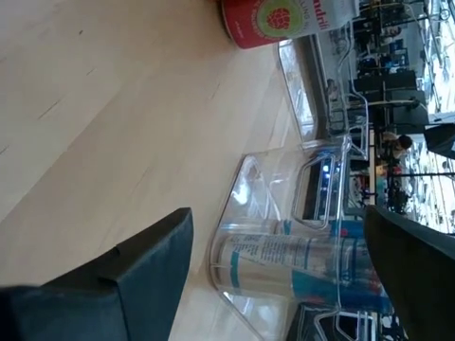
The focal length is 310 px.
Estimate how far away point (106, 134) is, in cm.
16.9
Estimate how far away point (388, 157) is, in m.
3.33
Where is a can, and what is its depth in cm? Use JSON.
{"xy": [263, 22], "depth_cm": 27.8}
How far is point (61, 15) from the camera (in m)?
0.15
